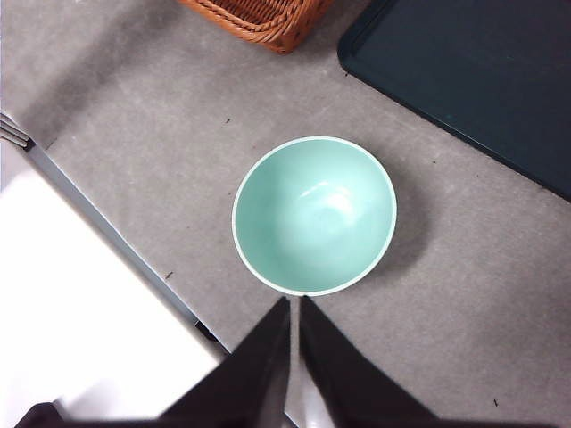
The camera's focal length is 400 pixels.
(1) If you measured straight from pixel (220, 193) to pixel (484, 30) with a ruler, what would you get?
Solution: 27.3 cm
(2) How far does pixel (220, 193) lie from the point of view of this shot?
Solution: 37.6 cm
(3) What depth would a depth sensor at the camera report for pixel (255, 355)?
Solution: 8.6 cm
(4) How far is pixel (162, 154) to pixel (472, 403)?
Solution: 34.1 cm
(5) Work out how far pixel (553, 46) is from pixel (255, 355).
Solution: 37.0 cm
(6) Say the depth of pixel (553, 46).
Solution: 33.0 cm
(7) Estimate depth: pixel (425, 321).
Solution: 29.8 cm
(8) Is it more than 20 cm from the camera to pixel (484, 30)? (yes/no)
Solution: yes
